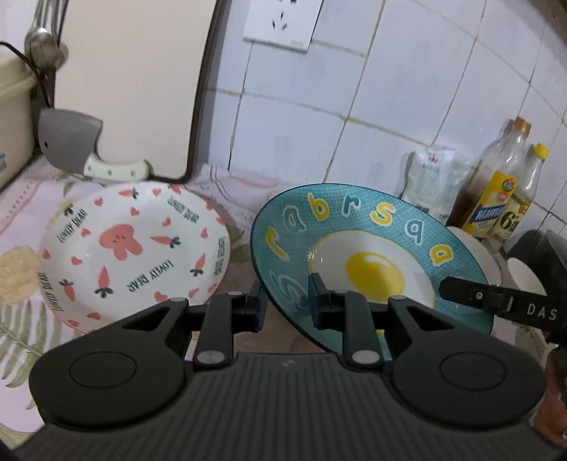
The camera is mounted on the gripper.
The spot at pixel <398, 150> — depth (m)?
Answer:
Roughly 0.381 m.
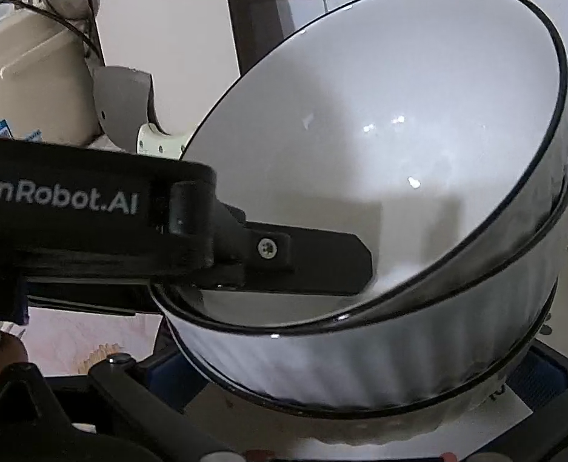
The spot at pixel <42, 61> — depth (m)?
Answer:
Roughly 0.479 m.
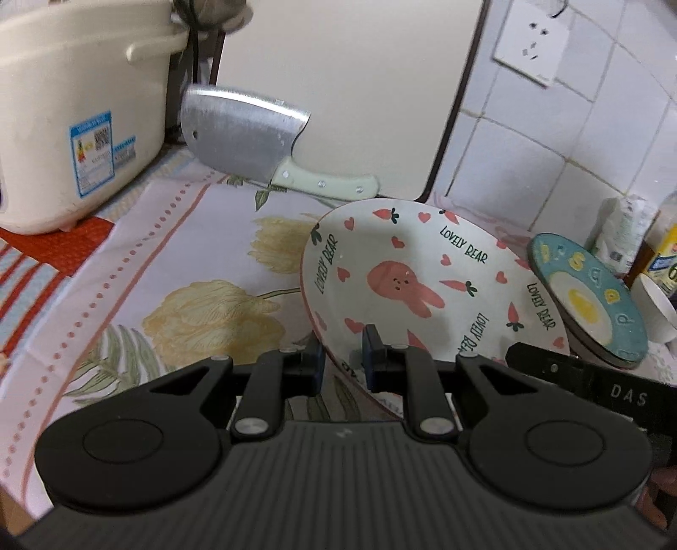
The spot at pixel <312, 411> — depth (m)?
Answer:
Roughly 0.169 m.
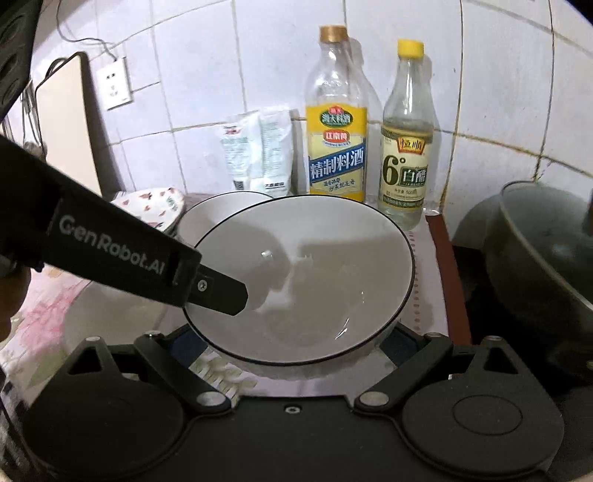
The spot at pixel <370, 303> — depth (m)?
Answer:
Roughly 0.136 m.
